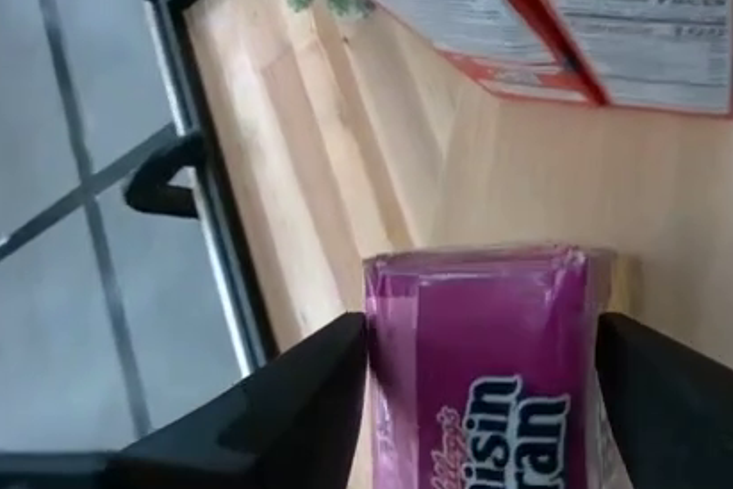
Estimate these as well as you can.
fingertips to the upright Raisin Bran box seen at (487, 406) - 18 millimetres.
